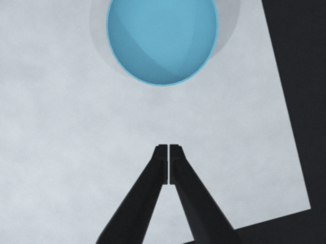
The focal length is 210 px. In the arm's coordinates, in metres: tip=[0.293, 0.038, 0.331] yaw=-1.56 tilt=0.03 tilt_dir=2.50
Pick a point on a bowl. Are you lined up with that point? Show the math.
Bowl: at (162, 38)
Spot straight below the gripper: (170, 90)
Offset right in the picture ≈ -0.015 m
Offset up in the picture ≈ 0.090 m
Picture right, in the arm's axes = (cos(yaw), sin(yaw)) = (cos(-1.56), sin(-1.56)) = (0.011, -1.000)
Picture up, in the arm's axes = (-sin(yaw), cos(yaw)) = (1.000, 0.011)
Move = offset right * picture right + offset up * picture up = -0.015 * (0.011, -1.000) + 0.090 * (1.000, 0.011) = (0.090, 0.016) m
Target = tip + move = (0.293, 0.038) + (0.090, 0.016) = (0.383, 0.054) m
Length of the move = sqrt(0.090^2 + 0.016^2) = 0.091 m
Lined up (within 0.02 m)? 0.091 >= 0.02, so no
